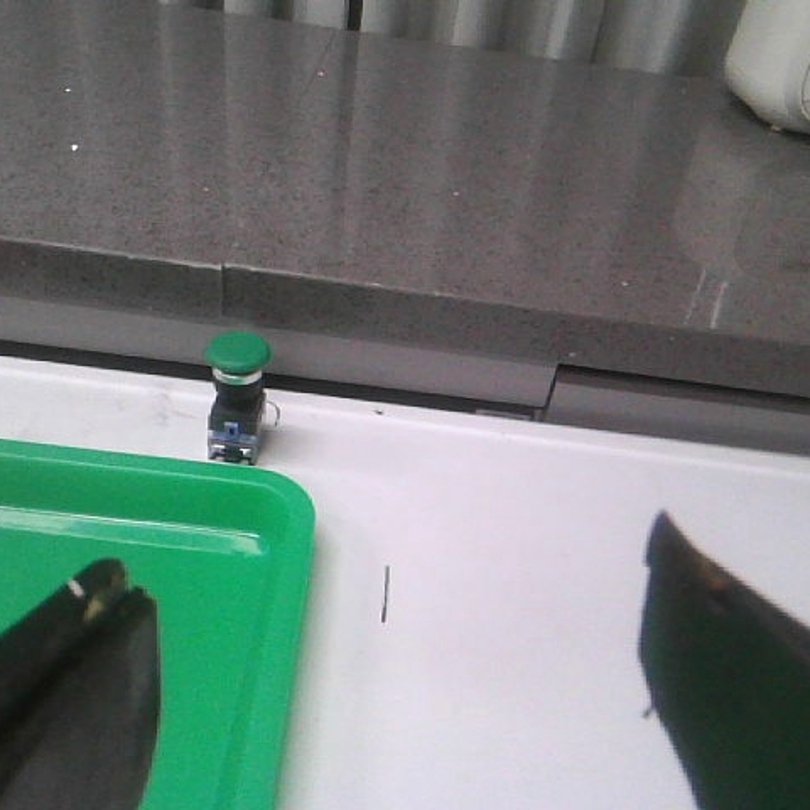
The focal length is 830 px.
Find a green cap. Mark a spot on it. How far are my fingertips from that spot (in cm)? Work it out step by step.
Where the fingertips would meet: pixel (397, 613), depth ≈ 11.7 cm
Green cap: pixel (237, 353), depth ≈ 48.2 cm
Forward = object depth - fingertip depth = 48.2 - 11.7 = 36.5 cm
Right of the fingertips ≈ -8.4 cm
Down from the fingertips ≈ -5.0 cm
Total distance = √(forward² + right² + down²) = √(36.5² + (-8.4)² + (-5.0)²) = 37.8 cm
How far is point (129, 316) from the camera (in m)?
0.558
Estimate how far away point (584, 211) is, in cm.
65.7
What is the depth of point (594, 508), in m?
0.518
